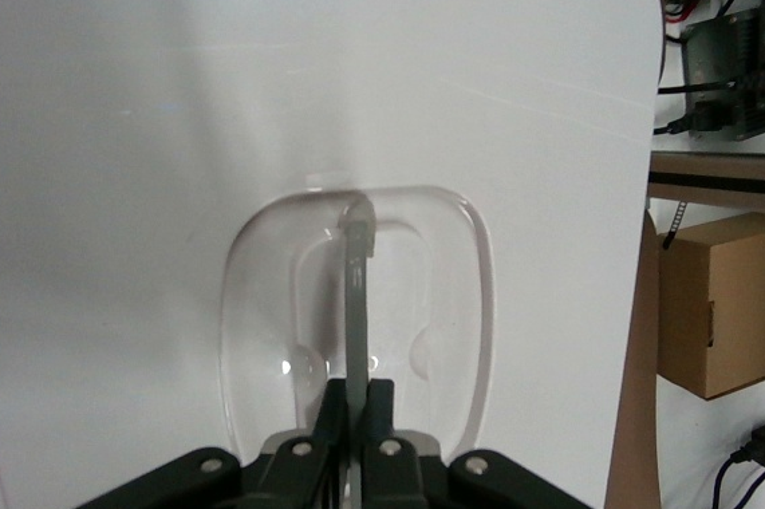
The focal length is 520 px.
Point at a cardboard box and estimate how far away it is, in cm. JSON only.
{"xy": [737, 273], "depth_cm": 51.7}
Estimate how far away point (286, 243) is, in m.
0.171
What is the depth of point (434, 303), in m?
0.195
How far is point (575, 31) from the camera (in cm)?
18.0
